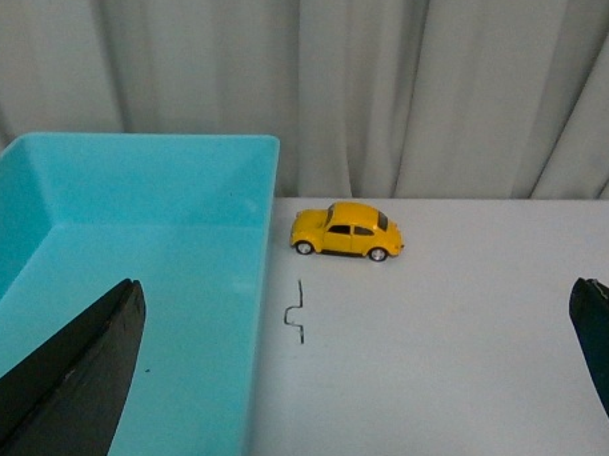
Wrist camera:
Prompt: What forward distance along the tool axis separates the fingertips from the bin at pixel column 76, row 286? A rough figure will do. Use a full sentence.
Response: Projected onto the approach axis, the distance from the fingertips to the bin at pixel column 76, row 286 comes to 28 centimeters.

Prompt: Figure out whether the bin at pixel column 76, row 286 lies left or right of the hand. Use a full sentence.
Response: The bin at pixel column 76, row 286 is positioned to the gripper's left.

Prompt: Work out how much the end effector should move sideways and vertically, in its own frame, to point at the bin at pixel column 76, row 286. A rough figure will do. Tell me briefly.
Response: Move 21 centimeters to the left and 25 centimeters down.

